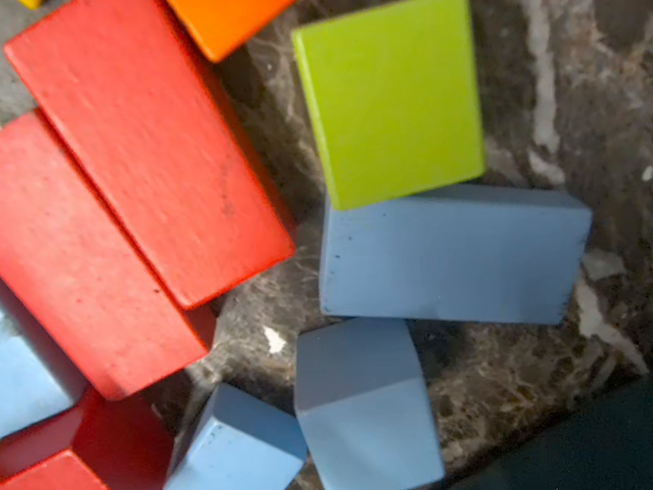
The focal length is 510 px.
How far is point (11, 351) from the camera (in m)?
0.117
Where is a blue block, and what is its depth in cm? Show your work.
Position in the image: (466, 254)
Edges: (322, 246), (581, 257)
Size in the image = √((581 - 322)² + (257 - 246)²) = 259 px
Physical size ≈ 6.1 cm
Distance = focal length · physical size / size in the image = 510 · 6.1 / 259 = 12.0 cm
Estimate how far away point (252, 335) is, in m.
0.139
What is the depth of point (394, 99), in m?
0.087
